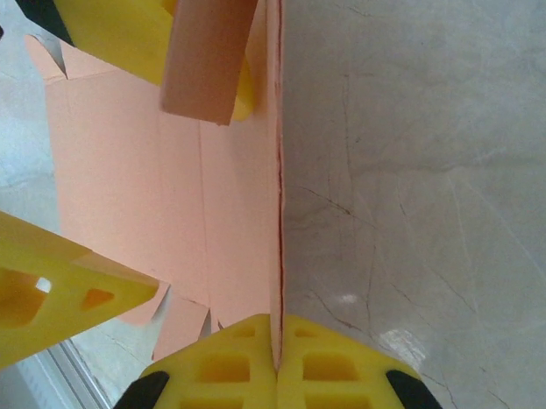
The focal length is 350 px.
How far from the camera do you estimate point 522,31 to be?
0.366 ft

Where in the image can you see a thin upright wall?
[277,211]

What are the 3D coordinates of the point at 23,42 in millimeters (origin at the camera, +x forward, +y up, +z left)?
(285, 136, 210)

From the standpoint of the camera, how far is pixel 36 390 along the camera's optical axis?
0.381m

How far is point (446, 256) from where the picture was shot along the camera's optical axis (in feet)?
0.440

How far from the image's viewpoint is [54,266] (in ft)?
0.210

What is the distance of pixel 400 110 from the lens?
13.5cm

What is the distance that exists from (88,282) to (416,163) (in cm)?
11.9

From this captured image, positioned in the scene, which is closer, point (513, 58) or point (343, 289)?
point (513, 58)

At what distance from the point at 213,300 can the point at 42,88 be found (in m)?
0.230

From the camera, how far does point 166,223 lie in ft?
0.712

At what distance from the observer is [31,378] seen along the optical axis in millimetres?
383

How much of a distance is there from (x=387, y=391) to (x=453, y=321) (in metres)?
0.096

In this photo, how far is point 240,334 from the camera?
0.079 m

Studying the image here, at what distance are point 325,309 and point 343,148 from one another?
78 millimetres

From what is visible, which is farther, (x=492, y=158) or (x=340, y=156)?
(x=340, y=156)

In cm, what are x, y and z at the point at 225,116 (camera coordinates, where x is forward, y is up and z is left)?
(9.3, 2.4, 1.3)

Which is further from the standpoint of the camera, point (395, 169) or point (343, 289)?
point (343, 289)
